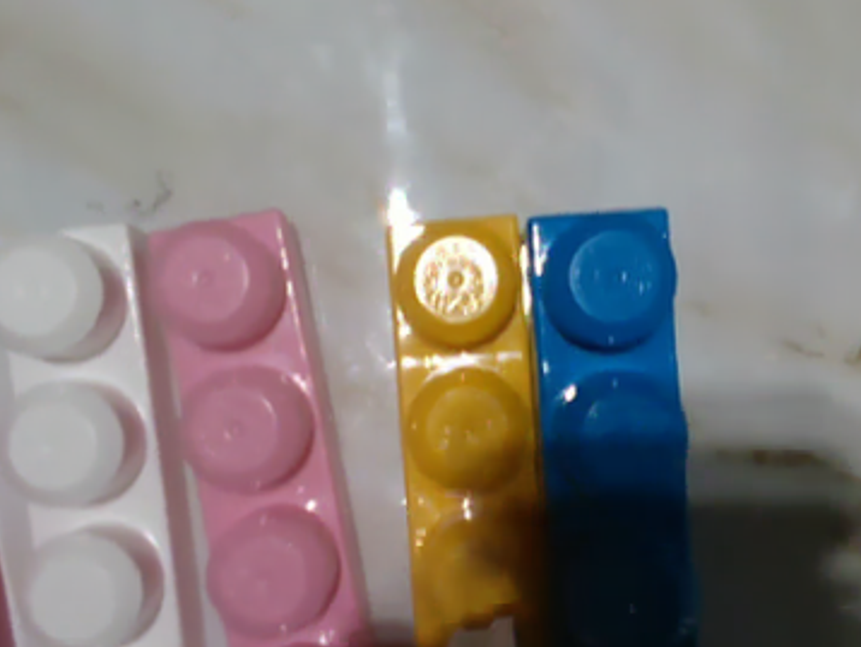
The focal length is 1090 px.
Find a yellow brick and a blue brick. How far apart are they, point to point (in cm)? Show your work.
Yellow brick: pixel (460, 263), depth ≈ 23.6 cm
Blue brick: pixel (604, 263), depth ≈ 22.2 cm
Gap across the image ≈ 3.0 cm
Depth gap = 23.6 - 22.2 = 1.4 cm
Straight-line distance = sqrt(gap across the image^2 + depth gap^2) = sqrt(3.0^2 + 1.4^2) = 3.3 cm
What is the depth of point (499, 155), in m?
0.271
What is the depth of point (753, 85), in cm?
27.3
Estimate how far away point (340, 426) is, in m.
0.269
